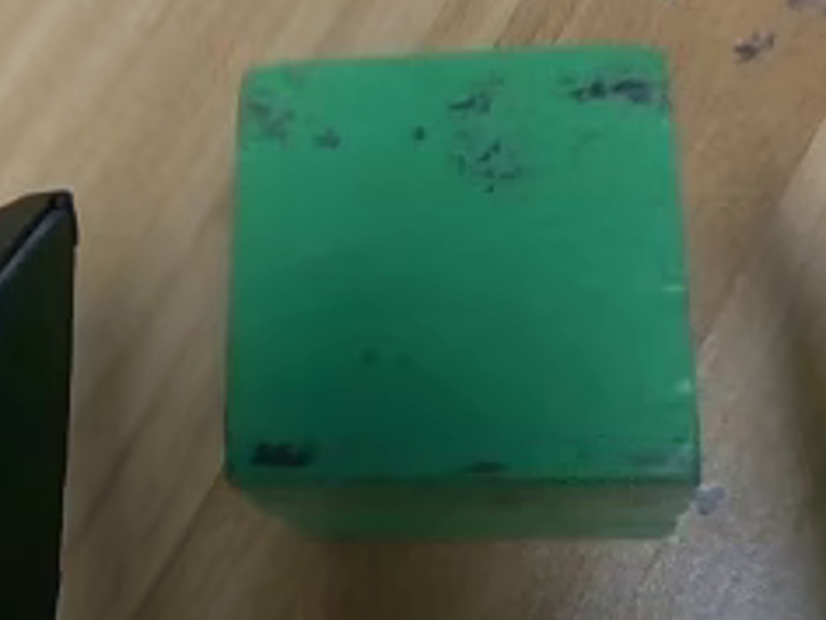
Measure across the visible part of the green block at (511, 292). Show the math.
Real span ≈ 3.8 cm
Edge pixels: (233, 297), (685, 289)
Span in pixels = sqrt((685 - 233)^2 + (297 - 289)^2) = 452 px
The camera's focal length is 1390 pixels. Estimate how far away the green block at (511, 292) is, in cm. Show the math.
Distance = focal length * real span / span in pixels = 1390 * 3.8 / 452 = 11.7 cm
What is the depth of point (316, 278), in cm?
12.1
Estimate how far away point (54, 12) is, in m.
0.18
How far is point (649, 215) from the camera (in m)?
0.12
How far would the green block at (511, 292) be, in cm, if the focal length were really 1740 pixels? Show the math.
Distance = focal length * real span / span in pixels = 1740 * 3.8 / 452 = 14.6 cm
